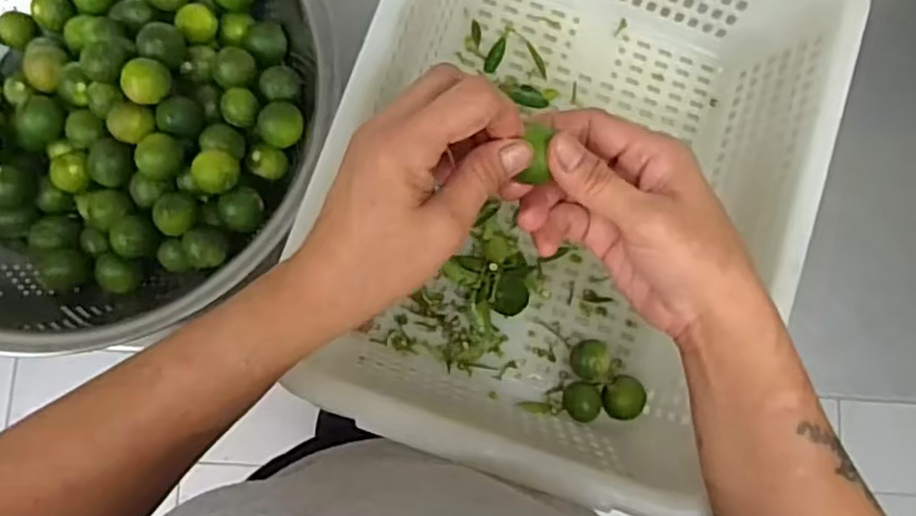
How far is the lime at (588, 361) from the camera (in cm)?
46.6
